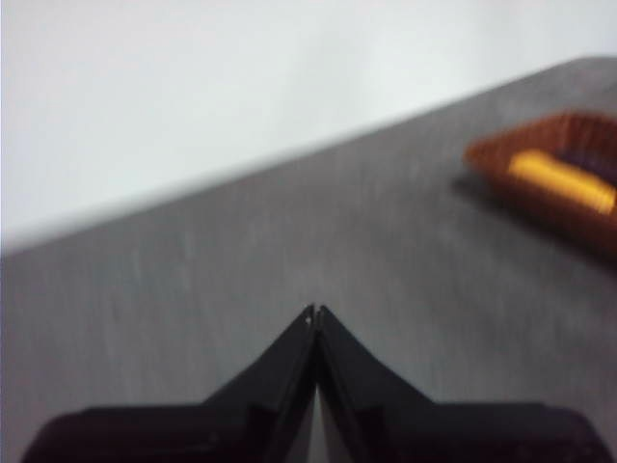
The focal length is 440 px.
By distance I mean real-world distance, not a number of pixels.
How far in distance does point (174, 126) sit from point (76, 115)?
132 mm

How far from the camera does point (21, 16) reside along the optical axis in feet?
1.756

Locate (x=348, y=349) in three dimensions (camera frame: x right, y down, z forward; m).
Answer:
(0.008, 0.027, 0.102)

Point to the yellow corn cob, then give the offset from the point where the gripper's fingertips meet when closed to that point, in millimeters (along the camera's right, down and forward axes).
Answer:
[561,179], offset (255, -81, 324)

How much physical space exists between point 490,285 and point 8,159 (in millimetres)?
628

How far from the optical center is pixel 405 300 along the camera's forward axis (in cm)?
43.8

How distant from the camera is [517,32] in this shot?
0.878 metres

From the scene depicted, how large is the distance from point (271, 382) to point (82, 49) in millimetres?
638

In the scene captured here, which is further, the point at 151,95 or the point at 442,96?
the point at 442,96

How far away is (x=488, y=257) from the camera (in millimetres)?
472

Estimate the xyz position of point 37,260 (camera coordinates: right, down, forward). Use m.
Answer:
(-0.408, 0.042, 0.645)

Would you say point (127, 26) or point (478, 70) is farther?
point (478, 70)

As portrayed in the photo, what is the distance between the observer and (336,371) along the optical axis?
0.091 m

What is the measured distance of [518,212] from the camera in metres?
0.517

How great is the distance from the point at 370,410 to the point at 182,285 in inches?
19.68

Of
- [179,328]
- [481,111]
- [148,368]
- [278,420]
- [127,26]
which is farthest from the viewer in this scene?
[481,111]

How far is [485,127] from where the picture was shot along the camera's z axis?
0.786 m

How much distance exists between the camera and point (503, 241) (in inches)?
19.30
